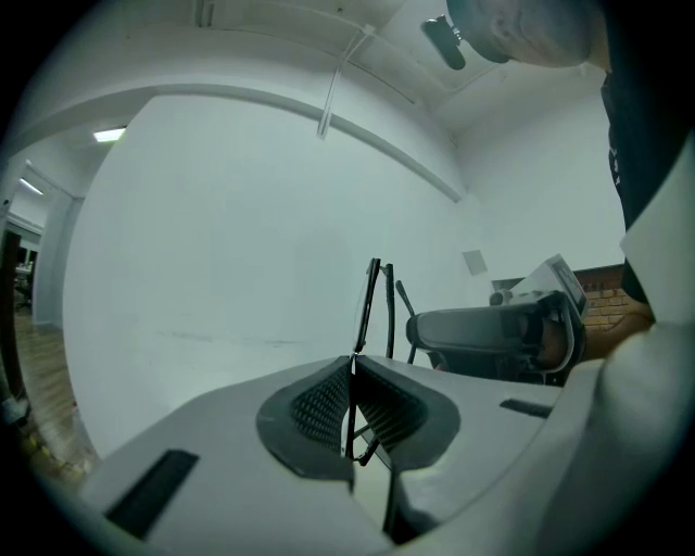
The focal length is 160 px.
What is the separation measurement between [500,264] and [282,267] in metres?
1.490

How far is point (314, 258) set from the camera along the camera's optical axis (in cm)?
60.6

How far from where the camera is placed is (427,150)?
104.8cm

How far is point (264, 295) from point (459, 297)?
4.113ft

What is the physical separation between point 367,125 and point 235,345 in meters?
1.264

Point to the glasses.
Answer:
[368, 292]

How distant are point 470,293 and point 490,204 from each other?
808 millimetres

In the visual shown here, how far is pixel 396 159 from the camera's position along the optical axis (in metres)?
0.927

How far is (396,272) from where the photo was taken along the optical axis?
31.11 inches

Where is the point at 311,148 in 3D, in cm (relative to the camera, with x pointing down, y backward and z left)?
(-60.7, -64.9, 17.3)

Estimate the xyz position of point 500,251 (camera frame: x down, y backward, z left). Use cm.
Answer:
(-20.0, -101.6, -120.5)

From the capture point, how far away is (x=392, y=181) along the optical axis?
868 millimetres

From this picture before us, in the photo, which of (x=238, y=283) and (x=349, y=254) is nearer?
(x=238, y=283)

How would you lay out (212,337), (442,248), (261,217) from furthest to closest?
(442,248)
(261,217)
(212,337)

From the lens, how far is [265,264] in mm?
524

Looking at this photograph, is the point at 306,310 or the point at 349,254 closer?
the point at 306,310

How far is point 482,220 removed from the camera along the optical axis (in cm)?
115.2

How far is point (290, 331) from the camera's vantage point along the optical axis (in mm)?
535
